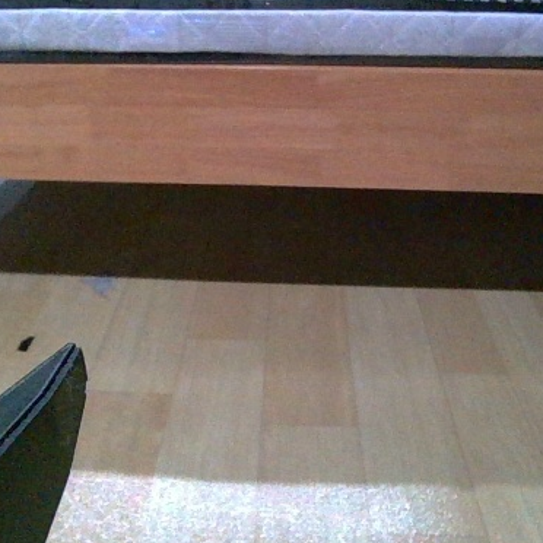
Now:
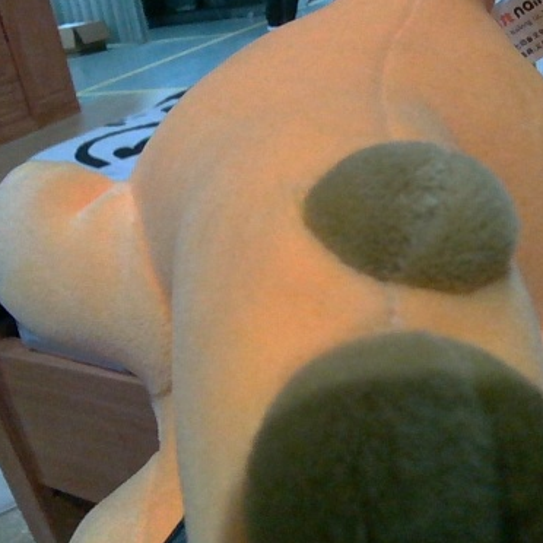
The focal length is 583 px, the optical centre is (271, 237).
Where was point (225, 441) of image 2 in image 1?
moved
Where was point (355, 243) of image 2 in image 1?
moved
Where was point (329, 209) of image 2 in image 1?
moved
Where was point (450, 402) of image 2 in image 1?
moved
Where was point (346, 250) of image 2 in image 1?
moved
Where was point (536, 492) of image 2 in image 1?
moved
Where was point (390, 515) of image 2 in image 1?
on the gripper
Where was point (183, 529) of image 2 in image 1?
on the gripper
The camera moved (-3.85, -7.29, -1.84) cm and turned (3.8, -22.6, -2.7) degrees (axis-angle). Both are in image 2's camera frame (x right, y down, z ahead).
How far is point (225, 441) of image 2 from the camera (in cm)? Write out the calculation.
In image 1: it moved, so can't triangulate
Depth by eye: about 6.1 cm
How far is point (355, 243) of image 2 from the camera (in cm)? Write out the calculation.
In image 1: it moved, so can't triangulate
Depth by eye: about 6.1 cm
